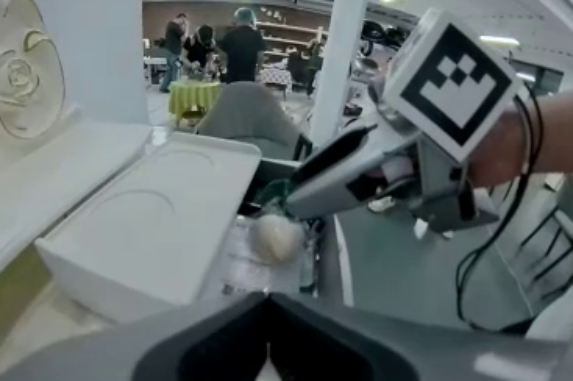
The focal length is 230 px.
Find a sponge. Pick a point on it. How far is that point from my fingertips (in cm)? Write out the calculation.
Where the fingertips would meet: at (279, 283), depth: about 11.0 cm
Sponge: at (275, 235), depth: about 25.1 cm
Ahead = object depth - fingertip depth = 25.1 - 11.0 = 14.1 cm
Right of the fingertips: about 0.6 cm
Down from the fingertips: about 1.2 cm
Straight-line distance = sqrt(ahead^2 + right^2 + down^2) = sqrt(14.1^2 + 0.6^2 + 1.2^2) = 14.2 cm
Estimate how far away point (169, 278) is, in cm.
14.8
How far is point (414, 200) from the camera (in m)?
0.171
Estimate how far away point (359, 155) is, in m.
0.167
